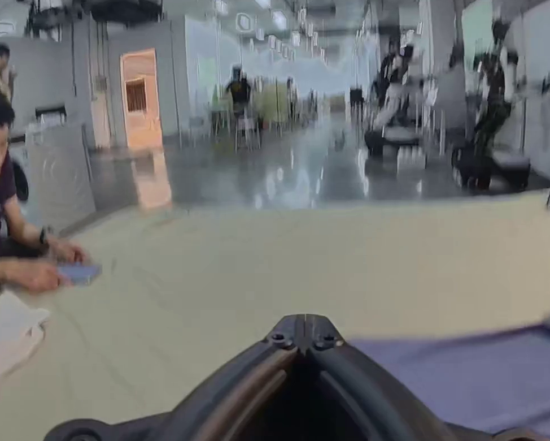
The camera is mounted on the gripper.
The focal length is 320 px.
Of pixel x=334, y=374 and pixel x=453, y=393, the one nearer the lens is pixel x=334, y=374.
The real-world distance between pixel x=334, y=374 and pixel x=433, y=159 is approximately 158.1 inches.
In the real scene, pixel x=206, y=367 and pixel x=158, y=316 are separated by 6.4 inches, point to point.
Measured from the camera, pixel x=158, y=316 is 21.2 inches away.
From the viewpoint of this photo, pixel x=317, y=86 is 258.2 inches away.
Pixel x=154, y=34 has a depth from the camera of 240.3 inches.
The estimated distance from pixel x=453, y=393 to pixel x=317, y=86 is 276.8 inches.
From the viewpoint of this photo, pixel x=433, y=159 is 138.9 inches away.
